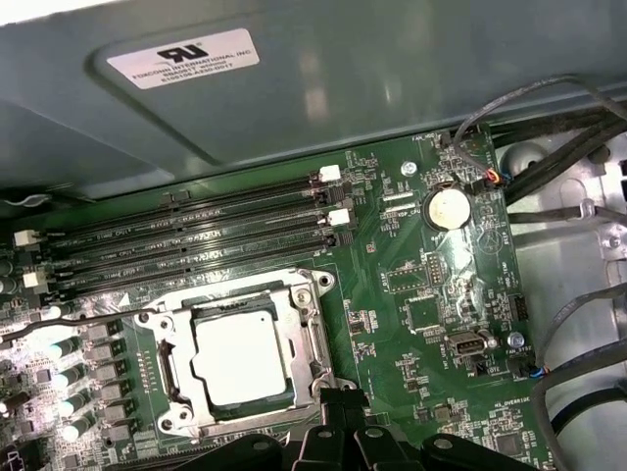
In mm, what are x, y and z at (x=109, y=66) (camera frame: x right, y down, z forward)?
(-43, -37, 81)

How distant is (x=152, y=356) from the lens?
0.197 metres

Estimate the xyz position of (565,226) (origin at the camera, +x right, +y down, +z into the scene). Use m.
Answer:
(0.137, -0.008, 0.207)

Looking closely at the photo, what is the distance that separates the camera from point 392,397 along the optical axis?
195 mm

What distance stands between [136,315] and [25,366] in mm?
65

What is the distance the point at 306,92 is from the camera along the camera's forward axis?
0.118 metres

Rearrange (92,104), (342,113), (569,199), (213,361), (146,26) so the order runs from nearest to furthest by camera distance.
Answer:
(146,26)
(92,104)
(342,113)
(213,361)
(569,199)

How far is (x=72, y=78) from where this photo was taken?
0.082 m

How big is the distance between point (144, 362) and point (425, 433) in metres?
0.147

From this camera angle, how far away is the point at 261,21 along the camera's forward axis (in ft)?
0.252

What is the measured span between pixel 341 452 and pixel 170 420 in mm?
136

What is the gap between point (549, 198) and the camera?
209 mm

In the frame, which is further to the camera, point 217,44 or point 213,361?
point 213,361

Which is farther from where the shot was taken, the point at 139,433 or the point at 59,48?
the point at 139,433

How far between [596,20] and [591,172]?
12.3 centimetres

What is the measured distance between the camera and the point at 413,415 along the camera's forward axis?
0.195m

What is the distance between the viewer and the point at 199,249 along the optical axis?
19.5 cm
